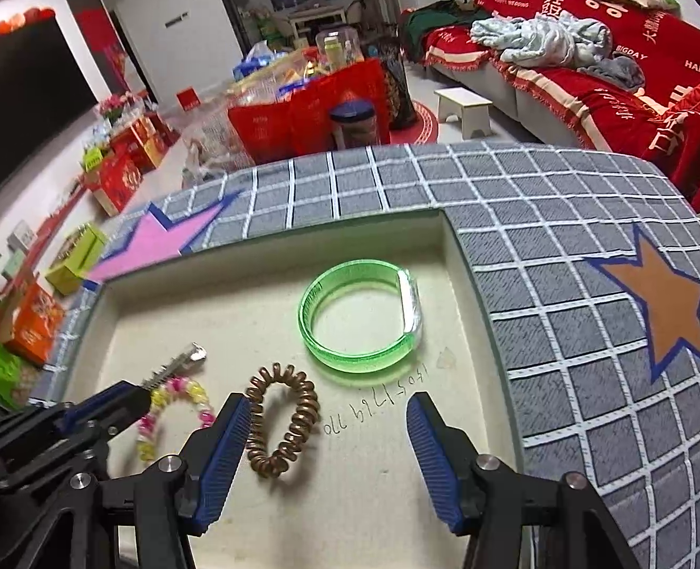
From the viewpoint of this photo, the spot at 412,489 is 13cm away.
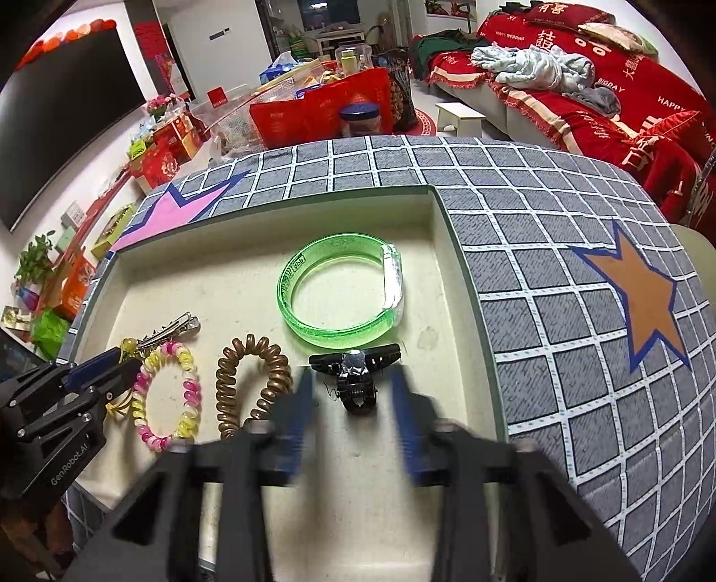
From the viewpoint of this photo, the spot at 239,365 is 15cm away.
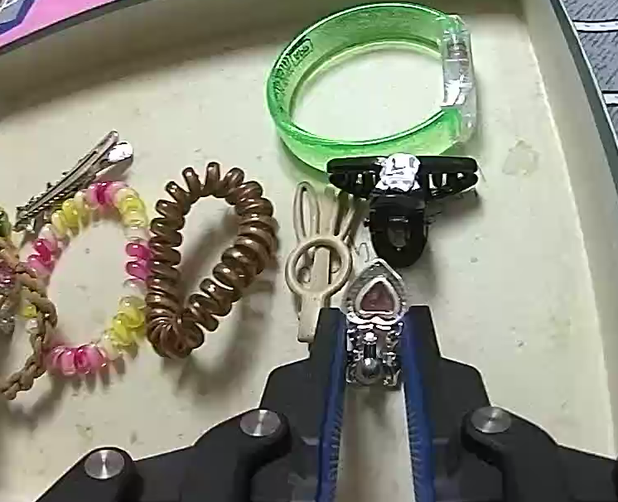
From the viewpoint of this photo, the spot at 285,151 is 17cm away.
